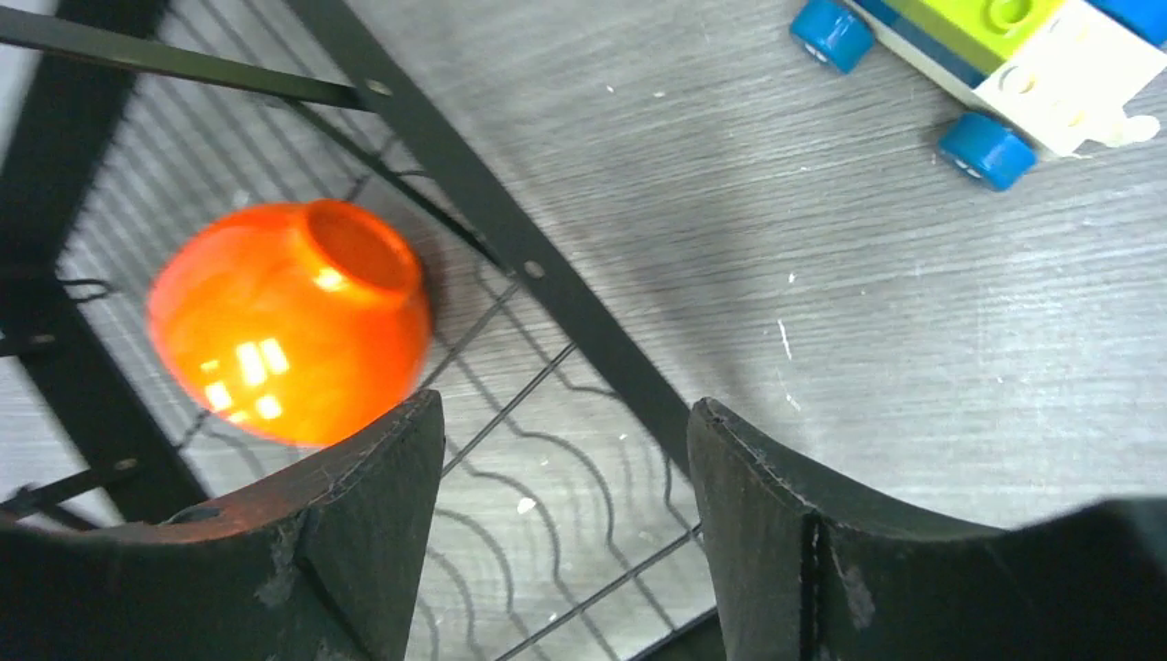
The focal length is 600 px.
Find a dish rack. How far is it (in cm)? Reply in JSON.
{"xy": [212, 106], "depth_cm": 33.6}
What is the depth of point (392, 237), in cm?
25.0
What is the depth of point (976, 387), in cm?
21.7
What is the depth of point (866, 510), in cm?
7.7
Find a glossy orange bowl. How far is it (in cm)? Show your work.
Pixel: (289, 306)
Edges: (189, 394), (405, 243)
Apparent size = sqrt((405 - 189)^2 + (394 - 243)^2) = 264 px
Real size ≈ 10.2 cm
Depth = focal length * real size / apparent size = 600 * 10.2 / 264 = 23.2 cm
